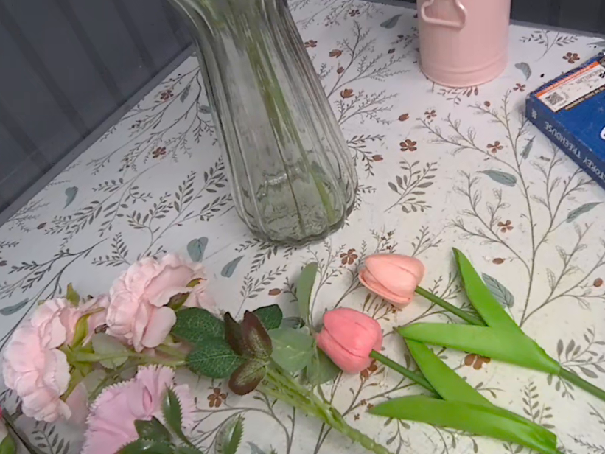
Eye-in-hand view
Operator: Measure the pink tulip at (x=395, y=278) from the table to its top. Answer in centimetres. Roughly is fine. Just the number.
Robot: 3
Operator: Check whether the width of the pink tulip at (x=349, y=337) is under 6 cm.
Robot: yes
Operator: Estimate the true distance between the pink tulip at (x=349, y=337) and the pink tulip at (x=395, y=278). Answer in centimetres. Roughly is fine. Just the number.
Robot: 5
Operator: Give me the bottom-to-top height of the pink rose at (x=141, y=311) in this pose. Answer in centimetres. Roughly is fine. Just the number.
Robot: 6
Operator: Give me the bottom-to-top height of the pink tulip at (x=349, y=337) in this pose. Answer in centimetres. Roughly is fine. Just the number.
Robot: 3
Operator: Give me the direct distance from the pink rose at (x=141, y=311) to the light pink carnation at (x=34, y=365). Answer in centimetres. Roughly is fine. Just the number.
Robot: 7
